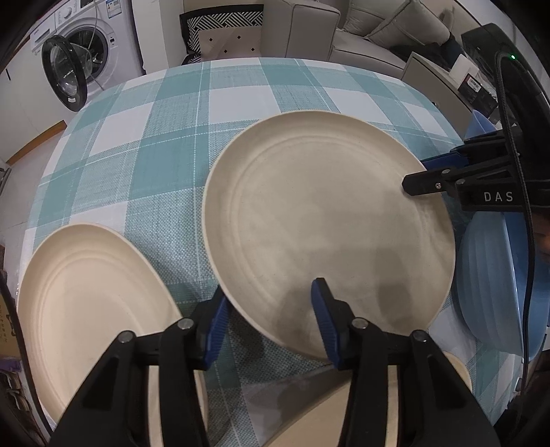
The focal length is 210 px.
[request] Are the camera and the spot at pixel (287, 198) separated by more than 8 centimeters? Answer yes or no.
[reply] yes
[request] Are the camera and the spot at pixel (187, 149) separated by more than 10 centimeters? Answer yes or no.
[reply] yes
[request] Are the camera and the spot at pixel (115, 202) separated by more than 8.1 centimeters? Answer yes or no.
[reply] yes
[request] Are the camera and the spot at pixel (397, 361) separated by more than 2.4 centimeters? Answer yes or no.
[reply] yes
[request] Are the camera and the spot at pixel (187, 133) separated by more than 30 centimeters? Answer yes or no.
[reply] no
